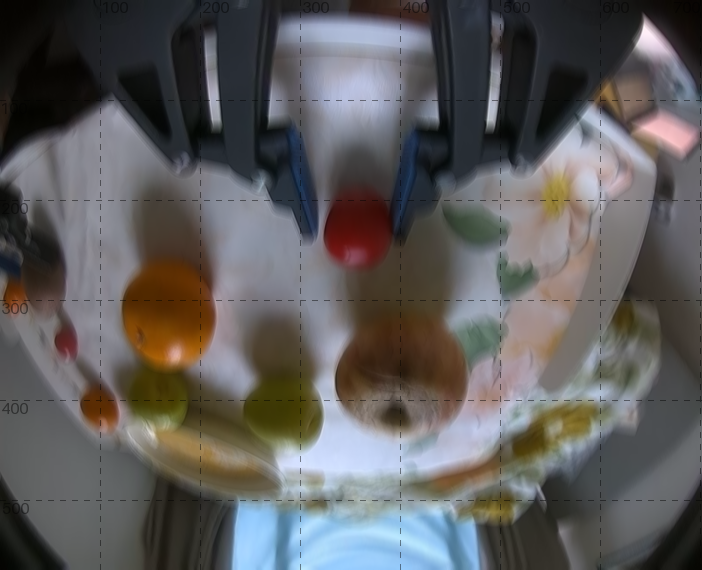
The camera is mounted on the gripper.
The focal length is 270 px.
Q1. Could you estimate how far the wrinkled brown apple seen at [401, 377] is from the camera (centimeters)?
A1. The depth is 10.9 cm.

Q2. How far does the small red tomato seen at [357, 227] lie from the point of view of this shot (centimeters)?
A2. Its depth is about 10.2 cm.

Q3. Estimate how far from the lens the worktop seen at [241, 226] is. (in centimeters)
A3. Its depth is about 12.5 cm.

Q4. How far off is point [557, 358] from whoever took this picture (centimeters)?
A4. It's roughly 16.8 cm from the lens.

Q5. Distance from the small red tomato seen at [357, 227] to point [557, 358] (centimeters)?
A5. It comes to 19.2 cm.

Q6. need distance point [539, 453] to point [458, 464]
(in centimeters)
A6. My estimate is 63.8 cm.

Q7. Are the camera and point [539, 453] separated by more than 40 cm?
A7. yes

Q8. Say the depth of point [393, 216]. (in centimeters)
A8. I'd estimate 10.2 cm.

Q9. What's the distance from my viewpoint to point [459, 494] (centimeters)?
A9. Point [459, 494] sits about 66.6 cm away.

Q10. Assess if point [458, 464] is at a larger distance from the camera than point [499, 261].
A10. yes

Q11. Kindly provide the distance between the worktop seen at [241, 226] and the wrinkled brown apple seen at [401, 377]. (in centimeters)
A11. My estimate is 10.5 cm.

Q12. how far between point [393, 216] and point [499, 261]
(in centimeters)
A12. About 8.1 cm apart.

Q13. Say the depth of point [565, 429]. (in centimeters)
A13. Roughly 59.5 cm from the viewpoint.

